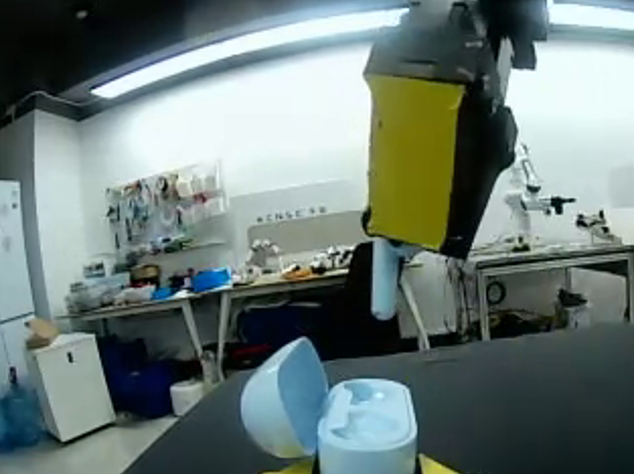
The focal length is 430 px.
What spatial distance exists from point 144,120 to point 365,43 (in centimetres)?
196.0

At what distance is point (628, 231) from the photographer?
2178mm

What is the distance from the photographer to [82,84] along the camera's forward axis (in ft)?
10.297

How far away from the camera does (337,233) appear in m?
3.099

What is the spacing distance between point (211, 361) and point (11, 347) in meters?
1.641

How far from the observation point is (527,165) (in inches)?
97.83

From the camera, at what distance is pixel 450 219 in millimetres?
92

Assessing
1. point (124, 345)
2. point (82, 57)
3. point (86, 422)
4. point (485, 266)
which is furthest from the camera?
point (82, 57)

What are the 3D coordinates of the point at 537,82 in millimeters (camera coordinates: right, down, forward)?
(1616, -1245, 2803)

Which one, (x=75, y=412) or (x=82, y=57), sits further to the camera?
(x=82, y=57)

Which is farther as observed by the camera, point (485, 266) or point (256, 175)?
point (256, 175)

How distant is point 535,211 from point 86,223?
3688 mm

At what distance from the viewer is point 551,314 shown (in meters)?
2.759

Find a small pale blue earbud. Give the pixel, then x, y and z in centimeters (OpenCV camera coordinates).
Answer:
(391, 280), at (2.0, 1.2, 11.3)

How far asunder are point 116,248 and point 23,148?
129.3 centimetres

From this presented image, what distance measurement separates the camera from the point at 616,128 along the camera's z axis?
8.696ft

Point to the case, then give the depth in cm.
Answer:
[365, 458], 8.7 cm

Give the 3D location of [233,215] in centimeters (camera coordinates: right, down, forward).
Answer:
(-63.9, -17.2, 325.6)

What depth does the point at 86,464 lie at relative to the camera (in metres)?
1.869
